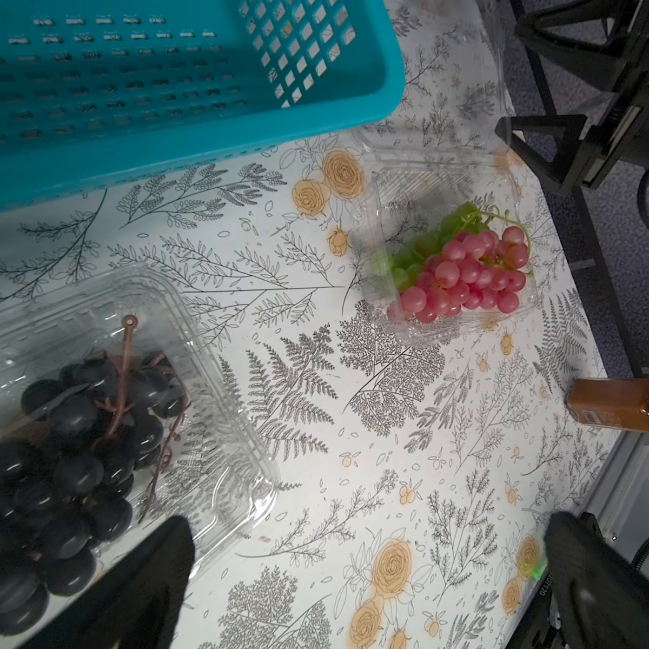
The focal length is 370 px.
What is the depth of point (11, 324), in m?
0.187
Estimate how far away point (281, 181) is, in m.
0.274
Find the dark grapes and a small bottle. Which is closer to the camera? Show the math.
Dark grapes: at (65, 460), depth ≈ 16.3 cm
Small bottle: at (620, 404), depth ≈ 40.1 cm
Comparison: 16.3 < 40.1
Closer: dark grapes
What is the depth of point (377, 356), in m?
0.307
